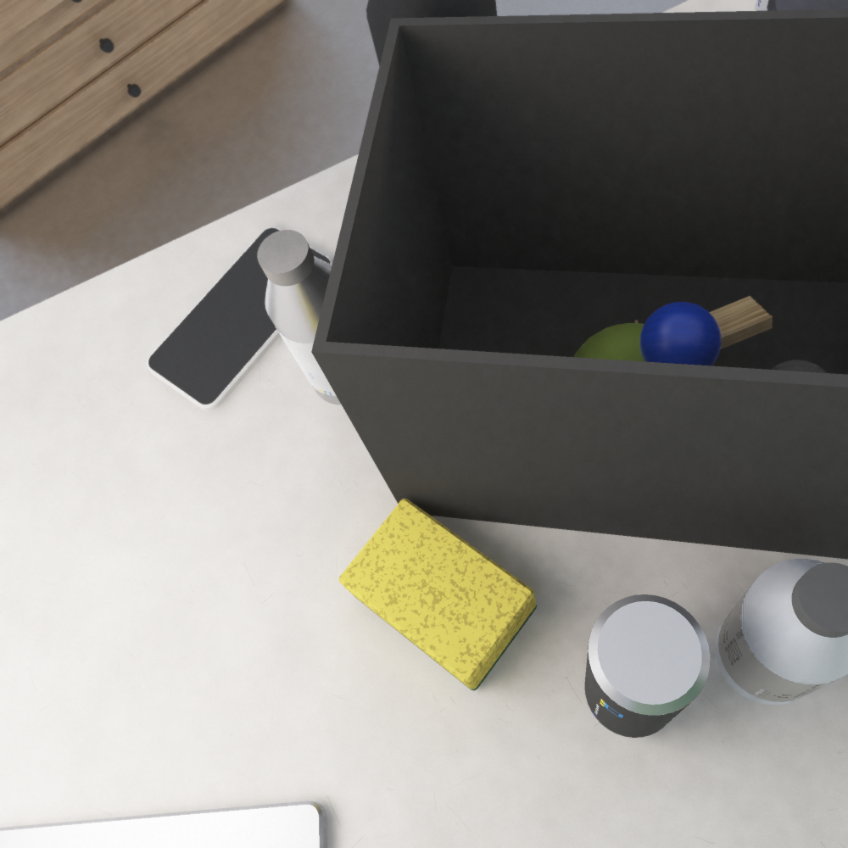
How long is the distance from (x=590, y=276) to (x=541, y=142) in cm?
13.6

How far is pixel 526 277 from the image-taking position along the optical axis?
2.038 ft

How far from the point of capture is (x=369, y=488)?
57.5 centimetres

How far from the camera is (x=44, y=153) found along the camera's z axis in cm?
177.8

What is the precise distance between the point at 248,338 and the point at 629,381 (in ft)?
1.184

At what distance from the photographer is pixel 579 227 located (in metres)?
0.570

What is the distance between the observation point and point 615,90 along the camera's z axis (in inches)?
18.00

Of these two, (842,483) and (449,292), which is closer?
(842,483)

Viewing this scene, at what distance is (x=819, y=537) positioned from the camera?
0.479 m

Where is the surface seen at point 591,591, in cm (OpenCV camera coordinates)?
(10.4, 10.4, 52.3)

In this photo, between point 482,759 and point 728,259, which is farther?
point 728,259

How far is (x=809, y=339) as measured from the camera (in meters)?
0.566

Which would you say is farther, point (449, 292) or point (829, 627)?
point (449, 292)

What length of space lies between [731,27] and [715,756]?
1.262 ft

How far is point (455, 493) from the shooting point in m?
0.510

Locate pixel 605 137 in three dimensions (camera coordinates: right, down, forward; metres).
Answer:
(0.105, -0.166, 0.490)

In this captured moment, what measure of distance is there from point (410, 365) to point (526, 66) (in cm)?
19.8

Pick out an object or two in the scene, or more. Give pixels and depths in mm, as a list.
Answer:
- sponge [439, 593]: 499 mm
- phone [220, 334]: 637 mm
